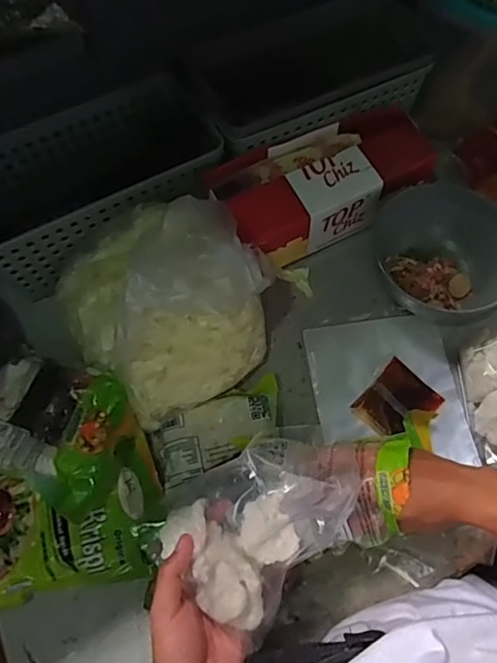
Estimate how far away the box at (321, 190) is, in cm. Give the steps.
Endpoints: (237, 233), (429, 141)
True size ≈ 24.9 cm
Apparent size = √((429 - 237)² + (233 - 141)²) = 213 px
Focal length ≈ 520 px
Distance from the camera = focal length × true size / apparent size = 520 × 24.9 / 213 = 60.8 cm
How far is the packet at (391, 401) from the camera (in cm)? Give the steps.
Endpoints: (420, 379), (373, 431)
True size ≈ 7.4 cm
Apparent size = √((420 - 373)² + (431 - 379)²) = 70 px
Distance from the camera = focal length × true size / apparent size = 520 × 7.4 / 70 = 55.0 cm
